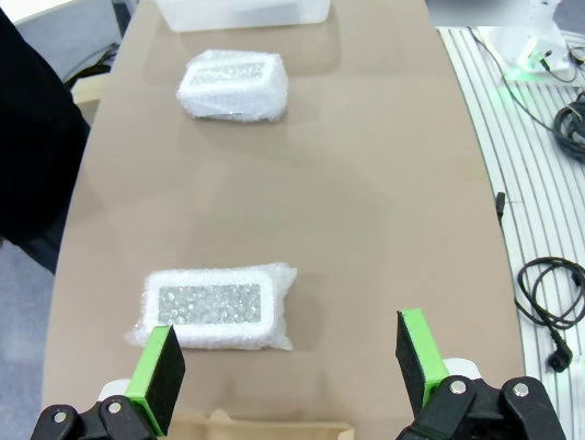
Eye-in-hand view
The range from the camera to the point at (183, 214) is 20.0 inches.
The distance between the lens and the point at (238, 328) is 15.3 inches.
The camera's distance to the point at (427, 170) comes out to 20.5 inches.
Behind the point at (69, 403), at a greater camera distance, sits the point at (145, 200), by 4.5 inches.
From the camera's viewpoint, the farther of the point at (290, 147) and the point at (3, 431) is the point at (3, 431).
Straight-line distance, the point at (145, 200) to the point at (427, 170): 15.3 inches.
